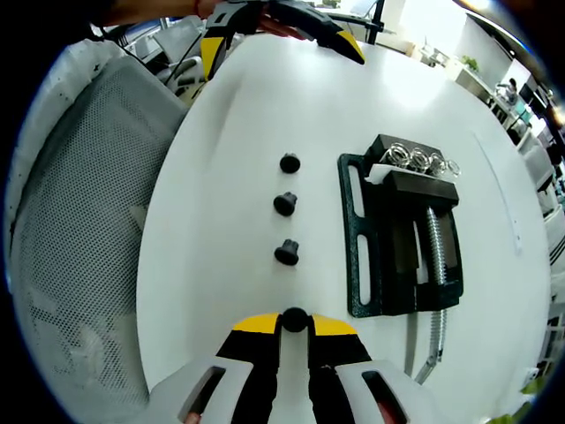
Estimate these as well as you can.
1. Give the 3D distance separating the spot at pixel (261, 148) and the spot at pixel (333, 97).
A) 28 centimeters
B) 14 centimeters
B) 14 centimeters
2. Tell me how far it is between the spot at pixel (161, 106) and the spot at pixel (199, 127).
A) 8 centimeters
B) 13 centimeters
A) 8 centimeters
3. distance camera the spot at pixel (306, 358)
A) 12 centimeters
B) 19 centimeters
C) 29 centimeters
A) 12 centimeters
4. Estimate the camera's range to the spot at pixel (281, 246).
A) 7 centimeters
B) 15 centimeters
B) 15 centimeters
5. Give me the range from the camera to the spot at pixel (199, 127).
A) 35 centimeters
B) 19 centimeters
B) 19 centimeters
